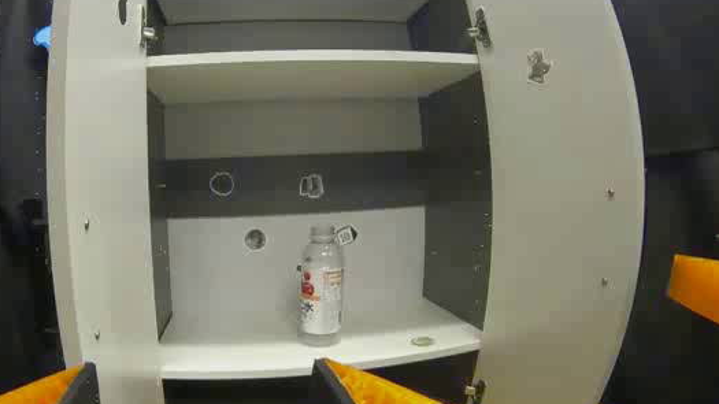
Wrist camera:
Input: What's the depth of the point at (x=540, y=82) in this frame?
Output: 0.457 m
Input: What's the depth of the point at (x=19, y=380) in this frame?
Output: 0.845 m
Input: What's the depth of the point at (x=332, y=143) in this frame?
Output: 0.769 m
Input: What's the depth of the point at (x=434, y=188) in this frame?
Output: 0.783 m
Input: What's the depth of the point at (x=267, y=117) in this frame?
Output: 0.730 m
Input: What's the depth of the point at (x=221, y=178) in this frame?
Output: 0.714 m
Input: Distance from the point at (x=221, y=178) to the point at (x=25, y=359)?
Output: 0.868 m
